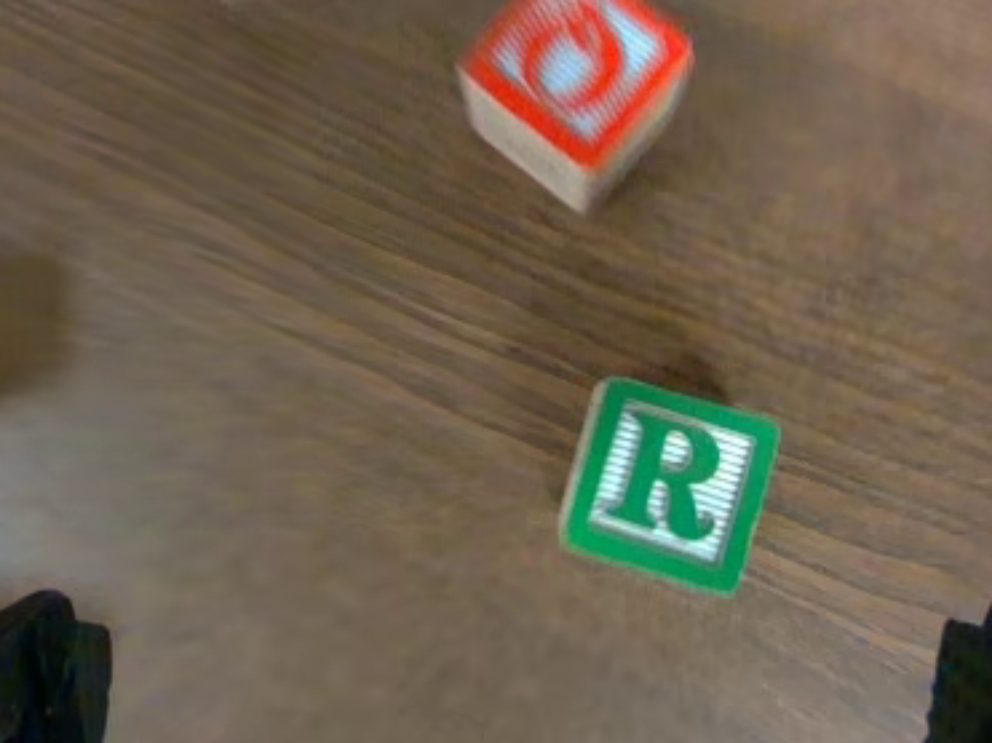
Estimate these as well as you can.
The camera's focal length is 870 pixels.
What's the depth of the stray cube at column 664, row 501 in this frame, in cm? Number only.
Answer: 14.7
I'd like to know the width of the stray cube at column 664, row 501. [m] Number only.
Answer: 0.032
